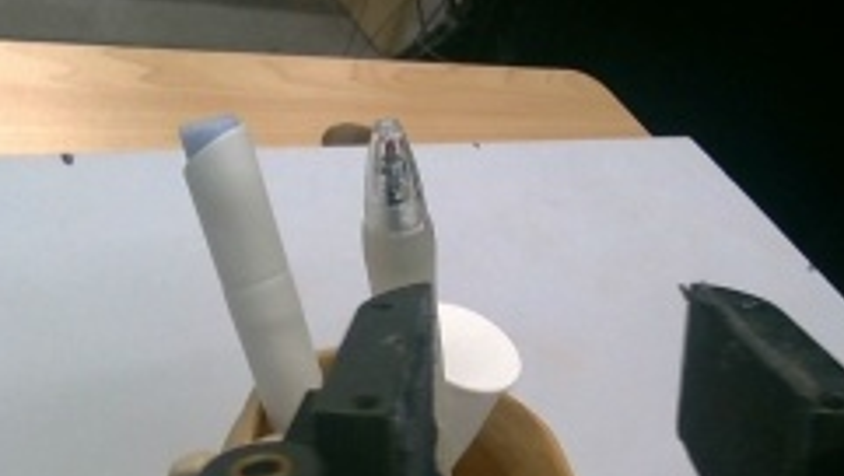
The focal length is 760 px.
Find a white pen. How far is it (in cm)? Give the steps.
Pixel: (222, 169)
Endpoints: (223, 281), (286, 261)
Size in pixels = sqrt((286 - 223)**2 + (281 - 261)**2) = 66 px
True size ~ 1.2 cm
Depth = focal length * true size / size in pixels = 760 * 1.2 / 66 = 13.8 cm
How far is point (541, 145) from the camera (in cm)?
43.2
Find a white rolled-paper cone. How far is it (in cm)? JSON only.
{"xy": [481, 355], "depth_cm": 15.9}
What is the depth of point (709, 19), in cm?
96.9
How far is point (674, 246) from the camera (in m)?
0.42
